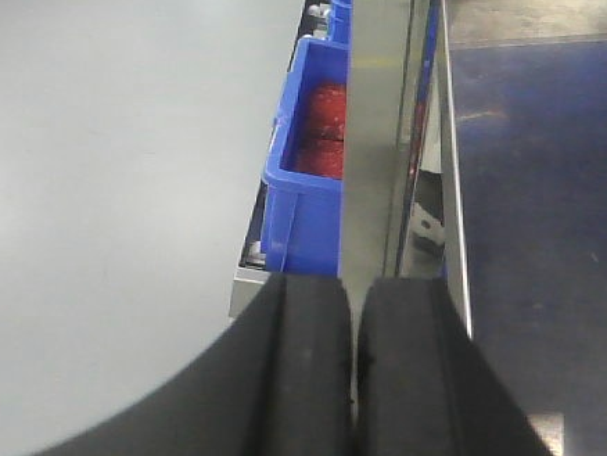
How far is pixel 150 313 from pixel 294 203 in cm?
71.8

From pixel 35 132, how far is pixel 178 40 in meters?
0.60

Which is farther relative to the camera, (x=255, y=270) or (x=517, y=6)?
(x=255, y=270)

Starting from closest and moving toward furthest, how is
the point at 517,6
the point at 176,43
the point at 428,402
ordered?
the point at 428,402
the point at 517,6
the point at 176,43

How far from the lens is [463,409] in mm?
82

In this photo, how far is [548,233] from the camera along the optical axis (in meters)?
0.30

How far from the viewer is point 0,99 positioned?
5.909ft

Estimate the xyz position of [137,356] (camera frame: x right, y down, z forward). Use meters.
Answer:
(-0.308, 0.239, 1.339)

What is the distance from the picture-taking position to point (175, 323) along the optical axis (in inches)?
55.14

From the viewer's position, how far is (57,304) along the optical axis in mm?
1342

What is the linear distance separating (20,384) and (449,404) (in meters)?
1.28

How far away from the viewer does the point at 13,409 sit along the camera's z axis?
4.004 ft

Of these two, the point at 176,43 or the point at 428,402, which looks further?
the point at 176,43

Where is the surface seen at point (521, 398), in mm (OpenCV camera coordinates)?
(78, 60, 248)

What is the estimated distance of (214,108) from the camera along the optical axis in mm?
1928

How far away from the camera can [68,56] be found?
6.483 feet

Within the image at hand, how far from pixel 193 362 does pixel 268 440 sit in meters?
0.02

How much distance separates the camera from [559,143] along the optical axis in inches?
13.72

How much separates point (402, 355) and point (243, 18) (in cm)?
243.0

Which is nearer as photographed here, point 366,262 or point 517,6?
point 517,6

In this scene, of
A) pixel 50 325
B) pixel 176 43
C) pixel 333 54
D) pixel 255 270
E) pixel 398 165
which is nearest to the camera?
pixel 398 165

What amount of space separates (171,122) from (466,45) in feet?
4.78

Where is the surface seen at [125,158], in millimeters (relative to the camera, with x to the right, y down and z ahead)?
(-421, -165, 1647)
